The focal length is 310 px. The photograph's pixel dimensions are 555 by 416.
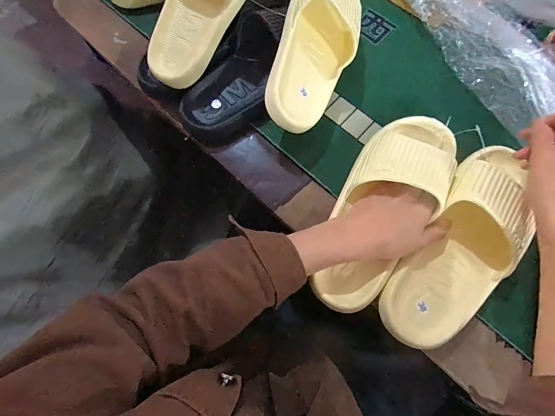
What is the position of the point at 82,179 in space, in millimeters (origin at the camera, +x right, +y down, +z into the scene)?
(-313, -47, 492)

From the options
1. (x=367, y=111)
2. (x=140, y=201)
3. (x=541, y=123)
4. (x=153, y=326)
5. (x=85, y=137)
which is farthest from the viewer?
(x=140, y=201)

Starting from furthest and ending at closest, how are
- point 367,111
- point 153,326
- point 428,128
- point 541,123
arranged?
1. point 367,111
2. point 428,128
3. point 541,123
4. point 153,326

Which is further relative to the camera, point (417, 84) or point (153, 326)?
point (417, 84)

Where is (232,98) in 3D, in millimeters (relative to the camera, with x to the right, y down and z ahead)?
(-62, -151, 418)

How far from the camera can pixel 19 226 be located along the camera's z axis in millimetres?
421

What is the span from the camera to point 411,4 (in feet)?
1.557

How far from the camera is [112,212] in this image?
0.544 metres

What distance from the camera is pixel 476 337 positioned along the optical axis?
35.6 centimetres

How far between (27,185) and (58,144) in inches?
2.85

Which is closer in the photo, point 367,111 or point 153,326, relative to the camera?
point 153,326

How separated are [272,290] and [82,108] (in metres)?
0.427

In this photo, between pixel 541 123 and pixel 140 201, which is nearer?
pixel 541 123

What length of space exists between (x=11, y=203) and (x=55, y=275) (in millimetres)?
136

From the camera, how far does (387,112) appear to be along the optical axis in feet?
1.425

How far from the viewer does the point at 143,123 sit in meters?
0.567

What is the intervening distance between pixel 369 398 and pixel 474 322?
20.3 centimetres

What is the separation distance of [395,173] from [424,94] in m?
0.180

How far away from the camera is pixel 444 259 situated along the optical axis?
36.7 cm

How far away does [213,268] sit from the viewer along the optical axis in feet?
0.976

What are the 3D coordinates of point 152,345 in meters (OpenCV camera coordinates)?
(-0.102, 0.111, 0.257)

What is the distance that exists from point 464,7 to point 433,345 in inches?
19.07

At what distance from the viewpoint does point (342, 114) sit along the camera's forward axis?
1.420 feet
